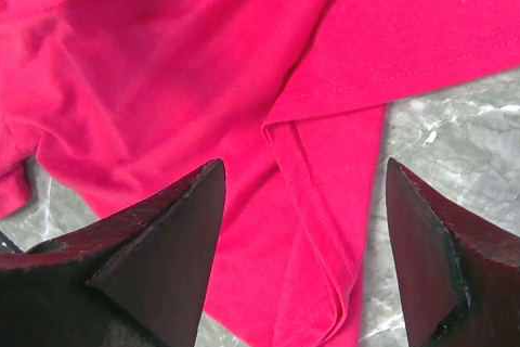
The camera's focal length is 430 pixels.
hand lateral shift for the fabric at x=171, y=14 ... left 9.5 cm
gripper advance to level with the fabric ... 15.5 cm
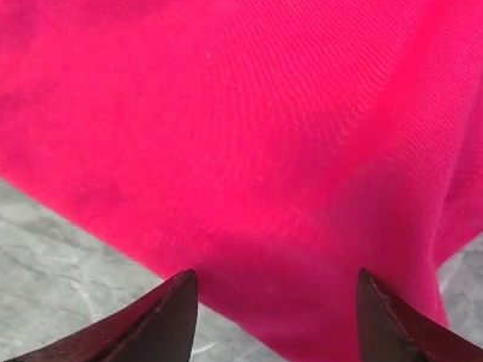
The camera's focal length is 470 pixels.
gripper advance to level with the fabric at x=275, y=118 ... 3.2 cm
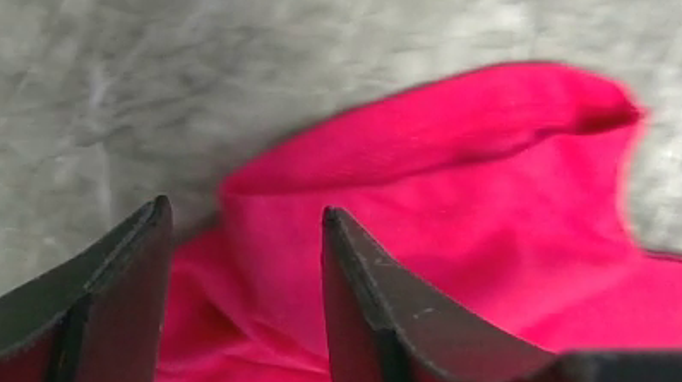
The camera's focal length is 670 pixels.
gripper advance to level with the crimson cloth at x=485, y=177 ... 4.7 cm
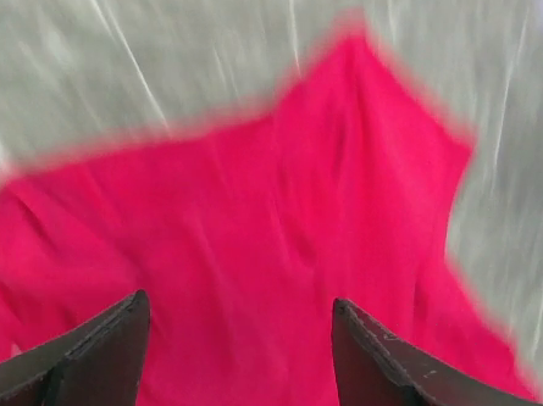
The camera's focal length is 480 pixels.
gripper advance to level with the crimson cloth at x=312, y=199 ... 18.6 cm
